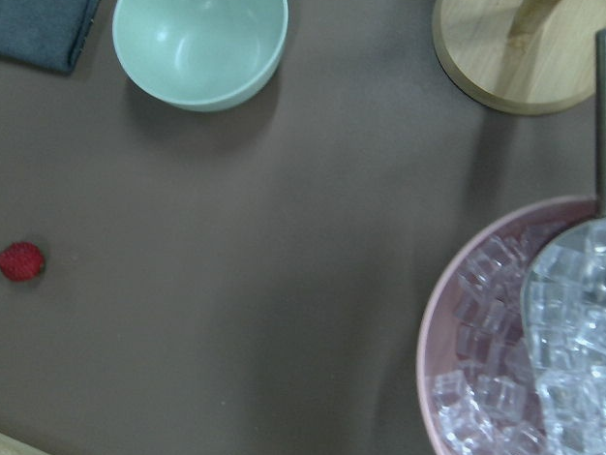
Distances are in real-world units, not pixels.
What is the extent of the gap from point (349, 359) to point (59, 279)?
249 millimetres

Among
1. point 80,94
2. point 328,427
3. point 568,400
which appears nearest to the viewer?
point 568,400

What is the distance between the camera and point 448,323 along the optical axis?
1.037 ft

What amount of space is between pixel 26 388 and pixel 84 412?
0.054 m

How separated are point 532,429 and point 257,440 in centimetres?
19.3

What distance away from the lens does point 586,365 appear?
0.807ft

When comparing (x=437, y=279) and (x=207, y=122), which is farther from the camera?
(x=207, y=122)

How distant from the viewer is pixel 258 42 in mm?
370

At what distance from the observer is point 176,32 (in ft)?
1.246

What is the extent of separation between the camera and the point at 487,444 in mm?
271

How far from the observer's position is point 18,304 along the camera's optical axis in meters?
0.376

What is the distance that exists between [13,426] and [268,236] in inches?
10.14

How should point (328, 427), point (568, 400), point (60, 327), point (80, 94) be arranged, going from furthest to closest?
point (80, 94) → point (60, 327) → point (328, 427) → point (568, 400)

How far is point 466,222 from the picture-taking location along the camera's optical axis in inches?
13.80

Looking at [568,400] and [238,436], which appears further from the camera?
[238,436]

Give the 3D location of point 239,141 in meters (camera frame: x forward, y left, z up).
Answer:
(0.377, 0.053, 0.072)

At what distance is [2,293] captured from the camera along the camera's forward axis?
1.242ft

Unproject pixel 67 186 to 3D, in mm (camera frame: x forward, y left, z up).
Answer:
(387, 203, 36)

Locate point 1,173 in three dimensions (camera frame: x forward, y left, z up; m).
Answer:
(0.394, 0.266, 0.047)

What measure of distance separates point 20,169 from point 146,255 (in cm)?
14.1

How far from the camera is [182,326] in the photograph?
1.184 ft

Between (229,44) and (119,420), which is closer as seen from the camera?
(119,420)
